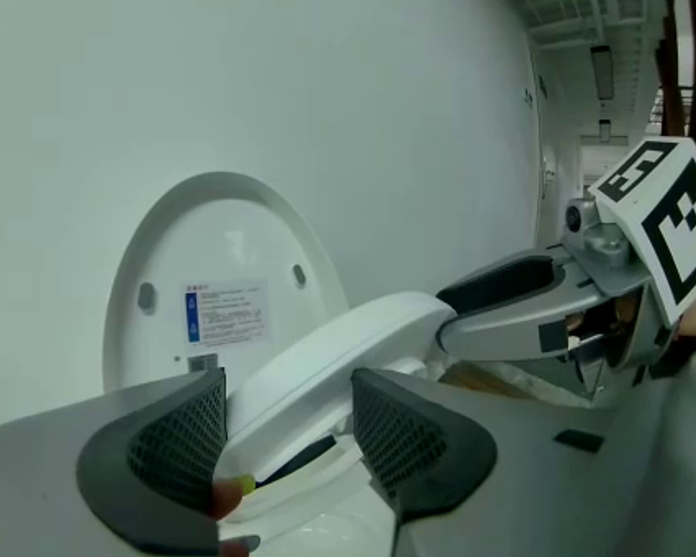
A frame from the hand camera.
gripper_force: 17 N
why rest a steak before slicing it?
Resting lets the juices settle so less runs out when you cut it.
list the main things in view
toilet lid, toilet seat, label, grippers, marker cube, wall, ceiling lights
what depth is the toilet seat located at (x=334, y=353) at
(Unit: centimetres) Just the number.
10.4
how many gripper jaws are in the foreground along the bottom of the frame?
two
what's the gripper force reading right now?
17 N
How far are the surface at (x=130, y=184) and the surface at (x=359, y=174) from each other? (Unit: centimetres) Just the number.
50.2
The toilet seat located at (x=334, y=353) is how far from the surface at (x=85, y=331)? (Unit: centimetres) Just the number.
51.2
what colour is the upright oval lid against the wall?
white
